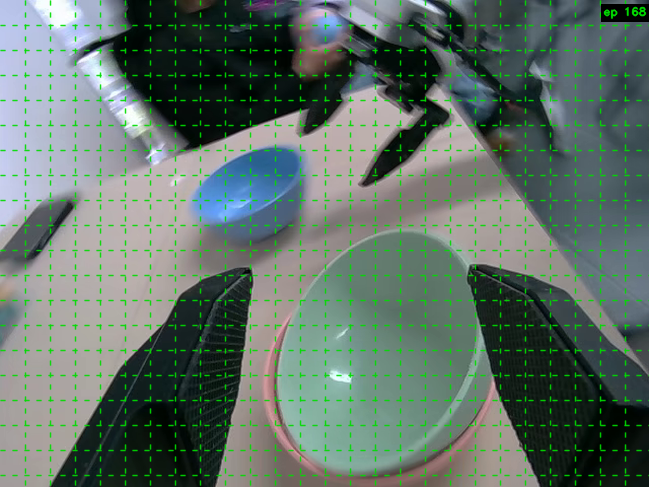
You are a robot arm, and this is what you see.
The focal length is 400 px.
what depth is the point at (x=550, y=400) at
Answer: 6.7 cm
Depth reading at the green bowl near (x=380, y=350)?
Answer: 26.9 cm
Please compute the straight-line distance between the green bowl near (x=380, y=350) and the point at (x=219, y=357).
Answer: 21.0 cm
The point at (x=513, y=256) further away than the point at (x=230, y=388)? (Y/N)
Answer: Y
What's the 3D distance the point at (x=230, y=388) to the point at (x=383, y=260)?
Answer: 18.6 cm
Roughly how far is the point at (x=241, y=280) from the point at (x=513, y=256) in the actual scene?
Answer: 26.7 cm
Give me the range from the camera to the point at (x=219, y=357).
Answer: 7.3 cm
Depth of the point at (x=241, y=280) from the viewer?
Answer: 9.4 cm
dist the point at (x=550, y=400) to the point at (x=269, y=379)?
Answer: 20.9 cm
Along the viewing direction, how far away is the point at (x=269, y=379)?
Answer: 25.3 cm
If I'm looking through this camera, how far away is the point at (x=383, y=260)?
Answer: 25.7 cm
